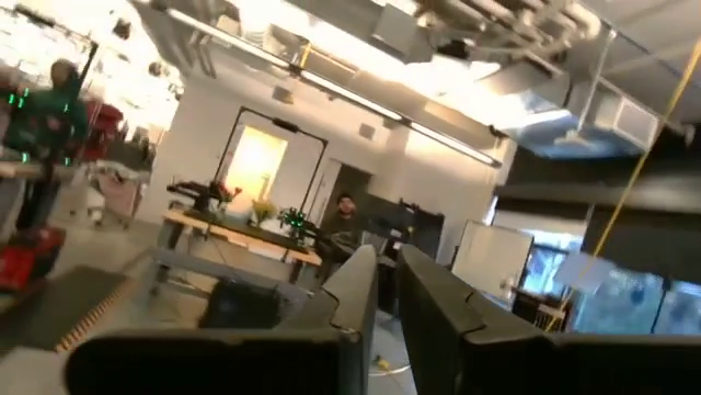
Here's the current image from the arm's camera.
Give me the depth of point <611, 251>. (Unit: feet)
Answer: About 10.8 feet.
please estimate depth for point <495, 312>
(Unit: feet)
Answer: About 0.2 feet.
What's the spatial distance between point <611, 251> and point <355, 188> in feet?
Answer: About 8.7 feet.
Point <584, 259> vs point <347, 280>: is the first one farther from the camera? Write 1 for yes and 0 for no.
Answer: 1
I'd like the distance from the camera to point <656, 217>. (Unit: feet)
Answer: About 10.0 feet.
Distance of point <411, 147> from the lens in feet?
Answer: About 14.2 feet.
How much distance separates the camera from point <355, 188> in feet?
Answer: About 13.9 feet.
